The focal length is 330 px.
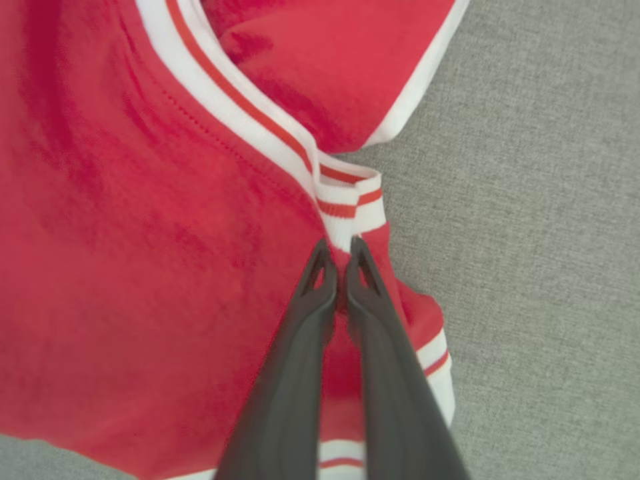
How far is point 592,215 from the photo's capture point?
0.437 ft

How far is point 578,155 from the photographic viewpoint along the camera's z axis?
5.14 inches

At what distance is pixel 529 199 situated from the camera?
13.4 centimetres

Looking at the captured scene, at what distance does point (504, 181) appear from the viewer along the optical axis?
0.133m

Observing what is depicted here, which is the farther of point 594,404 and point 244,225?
point 594,404

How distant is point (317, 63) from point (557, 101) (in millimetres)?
103

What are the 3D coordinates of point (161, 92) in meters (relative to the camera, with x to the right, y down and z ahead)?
(-0.056, -0.052, 0.113)

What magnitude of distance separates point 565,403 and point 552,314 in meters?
0.045

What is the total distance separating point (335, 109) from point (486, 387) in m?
0.138

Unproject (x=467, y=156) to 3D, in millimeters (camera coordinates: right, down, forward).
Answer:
(62, -35, 133)

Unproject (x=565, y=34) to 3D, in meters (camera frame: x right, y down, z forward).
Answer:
(0.103, -0.086, 0.126)

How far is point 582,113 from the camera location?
129 millimetres

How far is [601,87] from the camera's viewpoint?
127 mm

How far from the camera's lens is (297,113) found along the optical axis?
0.114 metres

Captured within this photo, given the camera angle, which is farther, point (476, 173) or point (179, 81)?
point (476, 173)

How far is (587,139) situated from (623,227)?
0.136 feet

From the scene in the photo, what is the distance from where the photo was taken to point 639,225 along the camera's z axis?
0.435ft

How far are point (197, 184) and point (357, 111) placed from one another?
63 mm

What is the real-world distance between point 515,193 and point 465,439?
11.7 centimetres

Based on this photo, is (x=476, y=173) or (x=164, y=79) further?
(x=476, y=173)

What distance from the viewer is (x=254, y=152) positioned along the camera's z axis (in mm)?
120
